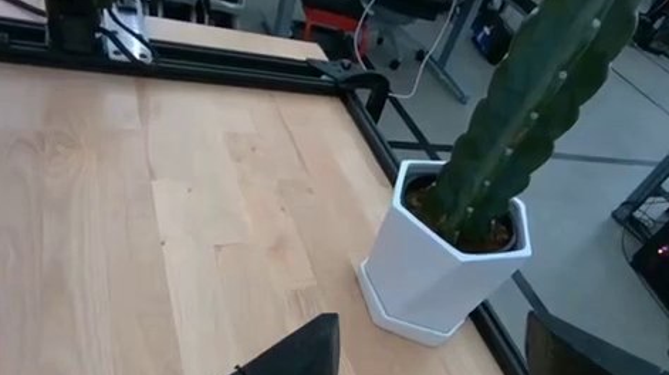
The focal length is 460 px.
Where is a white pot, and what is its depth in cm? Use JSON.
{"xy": [428, 283], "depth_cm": 39.7}
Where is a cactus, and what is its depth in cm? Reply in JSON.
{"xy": [573, 36], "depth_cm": 29.4}
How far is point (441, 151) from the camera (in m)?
2.630
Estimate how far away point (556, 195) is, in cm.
271.2
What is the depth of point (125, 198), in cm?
46.2
